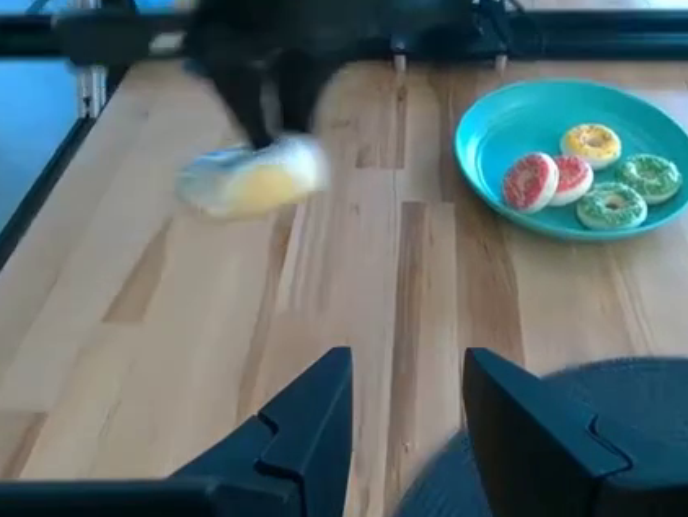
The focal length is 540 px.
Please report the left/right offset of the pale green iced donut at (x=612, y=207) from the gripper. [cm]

right by 17.8 centimeters

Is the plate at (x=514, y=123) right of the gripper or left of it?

right

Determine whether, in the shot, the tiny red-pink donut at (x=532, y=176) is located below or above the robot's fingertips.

above

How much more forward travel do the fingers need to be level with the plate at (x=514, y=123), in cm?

41.7 centimeters

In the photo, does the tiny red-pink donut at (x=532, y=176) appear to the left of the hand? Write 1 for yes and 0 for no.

0

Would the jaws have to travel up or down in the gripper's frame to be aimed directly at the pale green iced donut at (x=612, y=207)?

down

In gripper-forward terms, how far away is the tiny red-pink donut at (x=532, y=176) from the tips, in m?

0.317 meters

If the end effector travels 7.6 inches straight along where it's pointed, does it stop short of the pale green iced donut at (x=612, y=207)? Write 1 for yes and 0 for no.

1

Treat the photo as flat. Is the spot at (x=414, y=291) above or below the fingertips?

above

